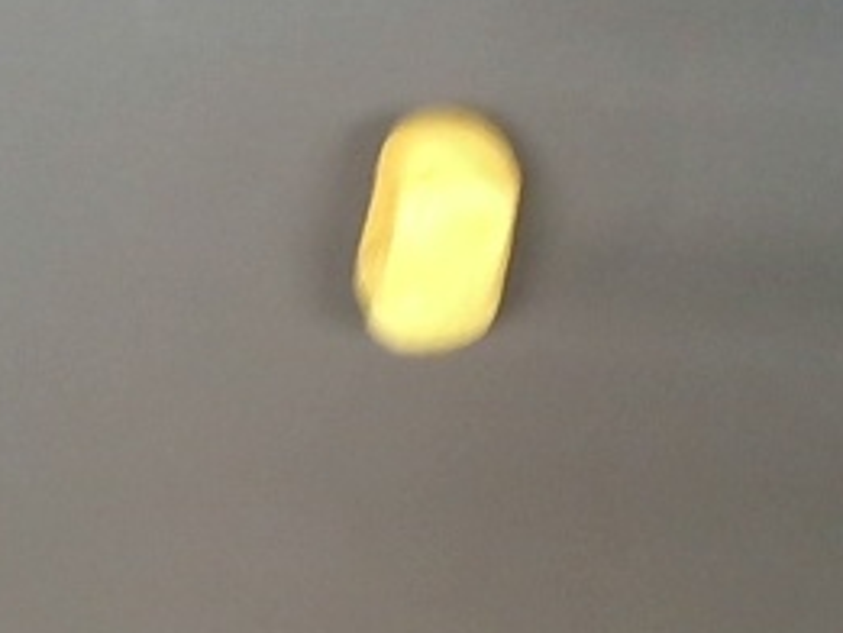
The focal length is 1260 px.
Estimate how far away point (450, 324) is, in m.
0.482
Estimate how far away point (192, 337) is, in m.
0.532
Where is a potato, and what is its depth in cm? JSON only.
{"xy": [440, 230], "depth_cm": 46.6}
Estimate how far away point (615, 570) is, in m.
0.561
